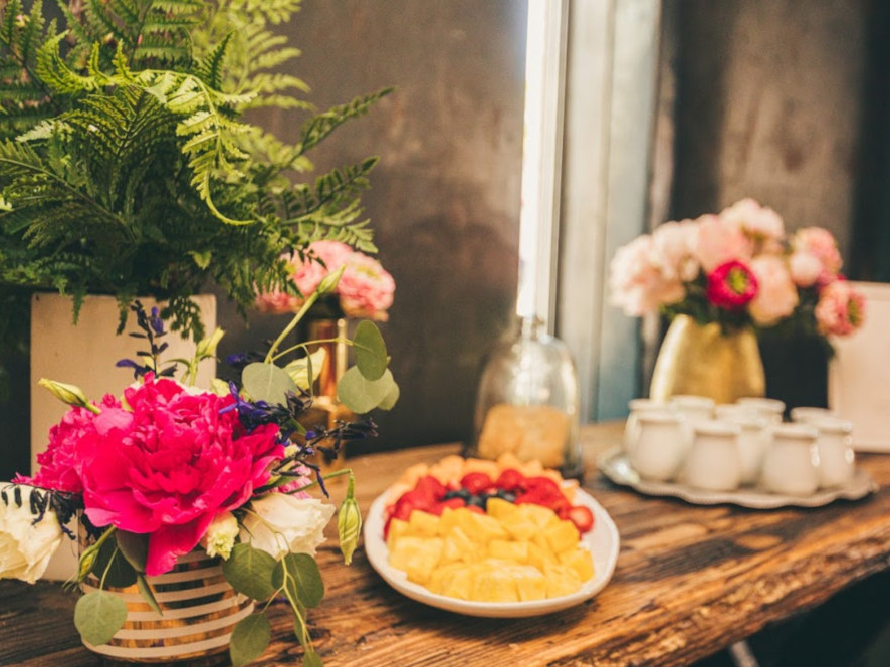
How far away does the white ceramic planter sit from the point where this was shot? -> 1.09 m
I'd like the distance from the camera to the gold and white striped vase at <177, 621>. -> 0.93 m
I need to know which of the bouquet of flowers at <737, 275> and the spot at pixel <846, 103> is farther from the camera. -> The spot at pixel <846, 103>
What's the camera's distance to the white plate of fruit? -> 1.14 m
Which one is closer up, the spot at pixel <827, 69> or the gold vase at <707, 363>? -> The gold vase at <707, 363>
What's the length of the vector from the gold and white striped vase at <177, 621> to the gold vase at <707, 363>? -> 0.99 m
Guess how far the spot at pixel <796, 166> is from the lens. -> 2.14 m
